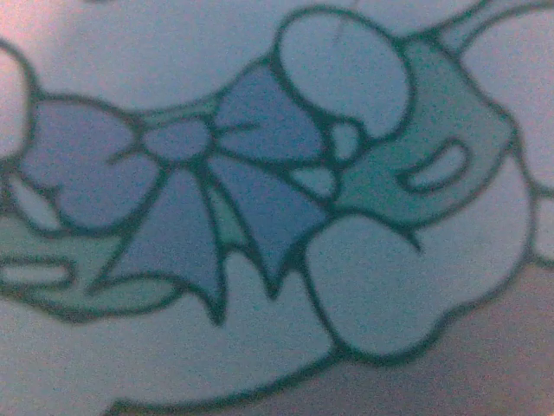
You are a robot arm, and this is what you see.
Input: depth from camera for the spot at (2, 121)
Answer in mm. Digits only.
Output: 75
